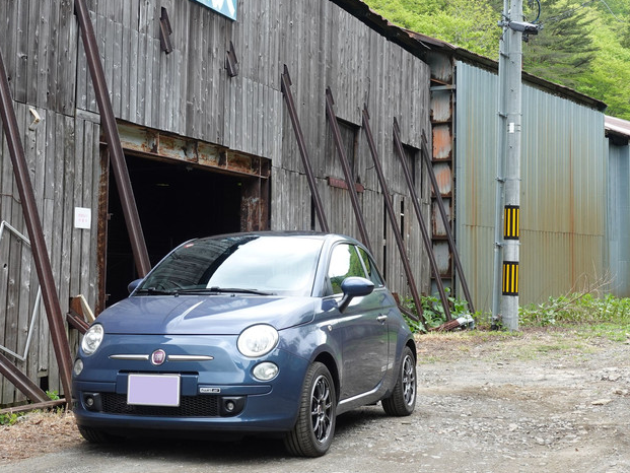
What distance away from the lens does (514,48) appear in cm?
1851

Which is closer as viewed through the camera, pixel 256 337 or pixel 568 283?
pixel 256 337

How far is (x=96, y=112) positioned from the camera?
1052 centimetres

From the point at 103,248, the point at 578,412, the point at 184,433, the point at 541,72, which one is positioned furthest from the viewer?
the point at 541,72

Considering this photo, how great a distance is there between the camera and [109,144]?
1043 centimetres

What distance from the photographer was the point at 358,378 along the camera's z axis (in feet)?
24.2

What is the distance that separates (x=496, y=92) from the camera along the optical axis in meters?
22.7

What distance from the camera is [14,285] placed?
29.9 feet

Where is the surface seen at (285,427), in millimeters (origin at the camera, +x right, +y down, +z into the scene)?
(-196, 1257, 6215)

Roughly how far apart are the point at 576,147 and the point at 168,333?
21.2 m

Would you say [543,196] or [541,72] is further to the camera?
[541,72]

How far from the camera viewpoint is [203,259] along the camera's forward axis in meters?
7.49

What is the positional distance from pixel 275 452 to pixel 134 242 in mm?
4194

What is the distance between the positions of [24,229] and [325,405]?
4.12 m

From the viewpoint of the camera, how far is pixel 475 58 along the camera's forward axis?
21767 millimetres

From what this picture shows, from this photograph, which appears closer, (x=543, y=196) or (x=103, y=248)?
(x=103, y=248)

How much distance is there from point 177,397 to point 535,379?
653cm

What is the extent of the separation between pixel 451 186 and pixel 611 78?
126 feet

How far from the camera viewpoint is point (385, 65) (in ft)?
62.7

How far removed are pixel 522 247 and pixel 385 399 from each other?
15.1 m

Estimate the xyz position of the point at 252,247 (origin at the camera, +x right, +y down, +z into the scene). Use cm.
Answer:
(-51, 9, 760)

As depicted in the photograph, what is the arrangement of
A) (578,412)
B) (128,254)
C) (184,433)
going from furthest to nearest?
(128,254), (578,412), (184,433)

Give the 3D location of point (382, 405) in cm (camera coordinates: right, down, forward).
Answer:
(61, 151, 850)
